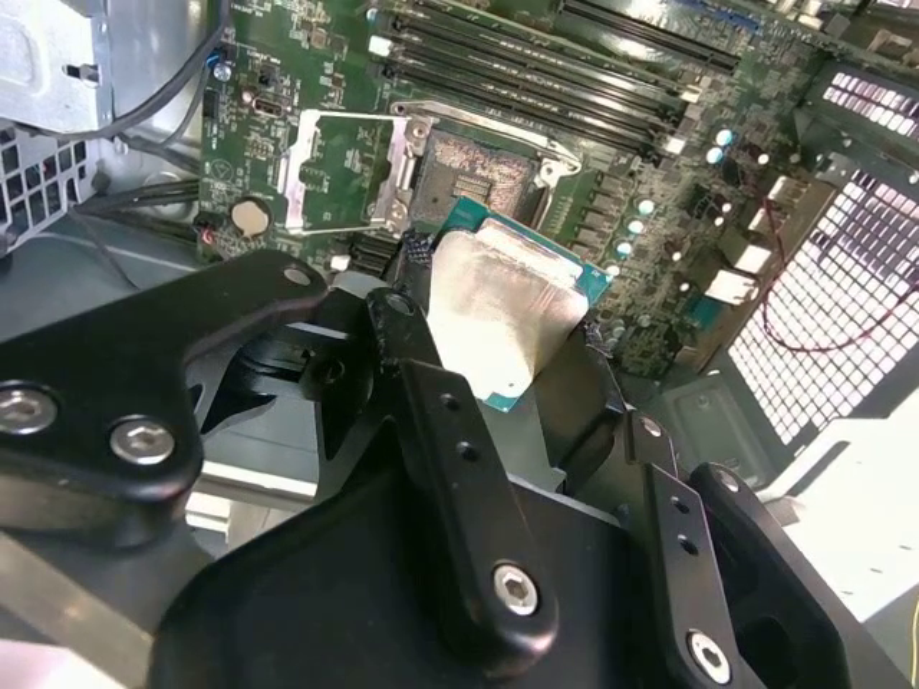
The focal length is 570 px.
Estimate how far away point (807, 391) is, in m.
0.258
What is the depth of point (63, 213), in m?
0.299
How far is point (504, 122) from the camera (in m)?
0.286
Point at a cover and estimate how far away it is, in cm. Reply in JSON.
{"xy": [338, 172], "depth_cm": 30.4}
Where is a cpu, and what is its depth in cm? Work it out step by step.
Pixel: (503, 307)
Edge pixels: (430, 269), (559, 346)
Size in the image = √((559 - 430)² + (346 - 269)²) = 150 px
Real size ≈ 3.9 cm
Distance from the camera = focal length · real size / size in the image = 570 · 3.9 / 150 = 14.8 cm
